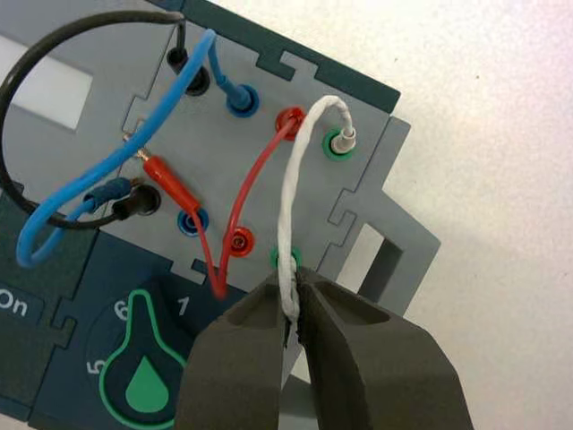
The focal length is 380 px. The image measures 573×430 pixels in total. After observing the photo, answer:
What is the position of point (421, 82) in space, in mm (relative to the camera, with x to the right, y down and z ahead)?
(86, -85, 248)

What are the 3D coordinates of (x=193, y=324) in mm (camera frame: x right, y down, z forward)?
(-44, 52, 178)

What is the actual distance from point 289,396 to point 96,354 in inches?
3.88

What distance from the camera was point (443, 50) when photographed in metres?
0.245

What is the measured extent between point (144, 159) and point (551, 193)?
260mm

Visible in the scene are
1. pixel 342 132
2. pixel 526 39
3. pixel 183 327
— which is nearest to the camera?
pixel 342 132

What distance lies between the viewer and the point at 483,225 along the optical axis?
265 millimetres

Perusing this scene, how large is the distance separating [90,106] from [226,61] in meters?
0.062

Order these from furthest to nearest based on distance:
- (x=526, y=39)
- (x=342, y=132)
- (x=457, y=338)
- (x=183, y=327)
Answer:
1. (x=457, y=338)
2. (x=526, y=39)
3. (x=183, y=327)
4. (x=342, y=132)

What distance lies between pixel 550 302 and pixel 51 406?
31.9 centimetres

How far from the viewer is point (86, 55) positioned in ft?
0.514

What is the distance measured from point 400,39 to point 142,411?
0.823 feet

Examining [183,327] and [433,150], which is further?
[433,150]

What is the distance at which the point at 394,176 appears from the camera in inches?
10.11

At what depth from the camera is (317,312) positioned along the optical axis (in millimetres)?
102

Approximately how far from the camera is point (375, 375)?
7.1 centimetres

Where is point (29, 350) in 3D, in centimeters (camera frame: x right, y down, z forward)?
(-12.4, 6.6, 17.6)

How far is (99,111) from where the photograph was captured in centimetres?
16.0

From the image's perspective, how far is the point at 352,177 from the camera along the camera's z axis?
0.170m

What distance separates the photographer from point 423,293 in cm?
27.1

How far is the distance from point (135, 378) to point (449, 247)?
21.2 cm

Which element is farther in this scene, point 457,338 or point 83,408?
point 457,338

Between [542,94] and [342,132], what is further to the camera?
[542,94]
